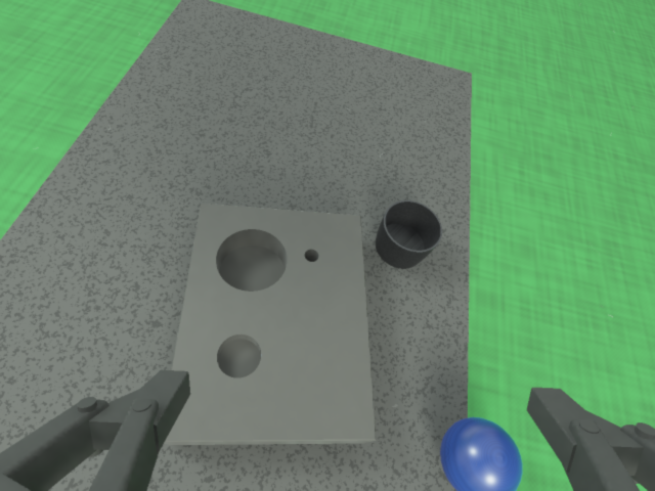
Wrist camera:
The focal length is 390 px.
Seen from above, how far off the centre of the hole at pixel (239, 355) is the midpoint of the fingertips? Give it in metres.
About 0.051 m
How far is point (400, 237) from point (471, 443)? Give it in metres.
About 0.133 m
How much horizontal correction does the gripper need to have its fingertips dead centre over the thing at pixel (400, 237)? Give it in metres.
About 0.125 m
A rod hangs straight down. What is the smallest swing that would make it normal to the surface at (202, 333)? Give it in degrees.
About 0°
